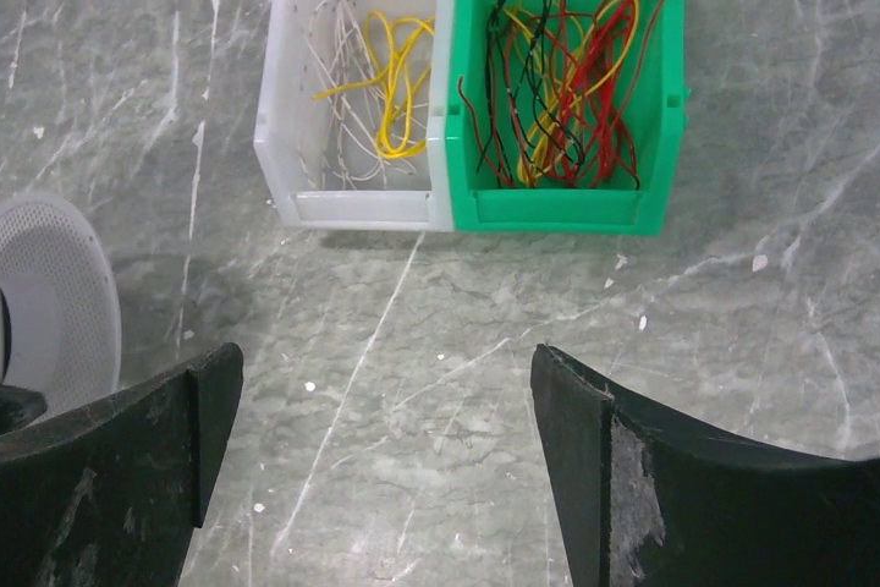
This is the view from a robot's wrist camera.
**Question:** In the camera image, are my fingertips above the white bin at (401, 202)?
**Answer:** no

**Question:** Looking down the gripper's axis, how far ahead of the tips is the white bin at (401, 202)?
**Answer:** approx. 17.6 centimeters

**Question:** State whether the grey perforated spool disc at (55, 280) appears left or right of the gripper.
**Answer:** left

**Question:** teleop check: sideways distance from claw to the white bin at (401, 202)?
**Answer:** right 0.2 centimeters

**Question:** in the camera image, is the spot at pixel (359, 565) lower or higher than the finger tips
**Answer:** lower

